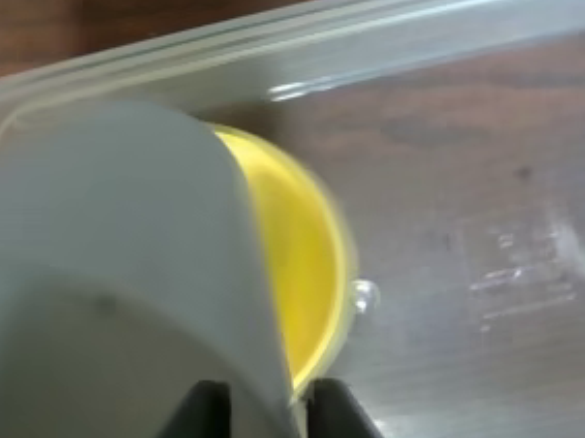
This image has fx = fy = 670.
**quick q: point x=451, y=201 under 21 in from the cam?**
Yes.

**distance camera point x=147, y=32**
9.5 in.

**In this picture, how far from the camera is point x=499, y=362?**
10.4 in.

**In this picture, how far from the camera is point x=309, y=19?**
9.6 in.

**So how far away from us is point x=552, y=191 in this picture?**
10.1 in.

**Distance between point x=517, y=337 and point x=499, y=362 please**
0.5 in.

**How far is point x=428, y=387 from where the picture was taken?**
10.3 in.

